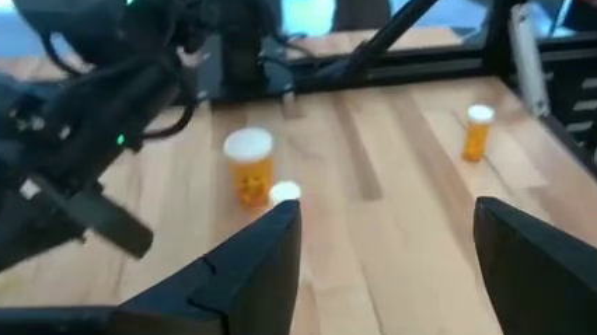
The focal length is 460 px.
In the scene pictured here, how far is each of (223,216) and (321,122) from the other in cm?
18.3

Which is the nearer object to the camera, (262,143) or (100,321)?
(100,321)

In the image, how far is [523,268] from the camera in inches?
3.09

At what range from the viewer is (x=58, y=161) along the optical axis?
11.96 inches

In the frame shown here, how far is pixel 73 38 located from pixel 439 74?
1.597 ft

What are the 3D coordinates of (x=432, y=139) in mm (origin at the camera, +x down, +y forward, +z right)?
(-34, 529, 161)

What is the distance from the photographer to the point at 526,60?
1.857 feet

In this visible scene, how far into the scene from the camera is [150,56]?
0.31m

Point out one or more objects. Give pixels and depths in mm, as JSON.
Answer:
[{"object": "orange bottle", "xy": [248, 164], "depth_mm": 423}]

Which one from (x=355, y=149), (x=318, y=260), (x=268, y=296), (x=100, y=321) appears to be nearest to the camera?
(x=100, y=321)

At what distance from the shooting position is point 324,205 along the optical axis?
17.96 inches

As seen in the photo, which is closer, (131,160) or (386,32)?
(131,160)

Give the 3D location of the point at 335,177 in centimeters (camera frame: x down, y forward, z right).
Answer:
(1.0, 48.7, 4.1)

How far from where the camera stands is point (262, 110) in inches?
23.31

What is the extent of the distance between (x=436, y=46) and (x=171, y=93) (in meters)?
0.47

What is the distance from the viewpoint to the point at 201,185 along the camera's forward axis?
1.602 feet

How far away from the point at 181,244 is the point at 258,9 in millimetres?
283

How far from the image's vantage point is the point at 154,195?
480 millimetres
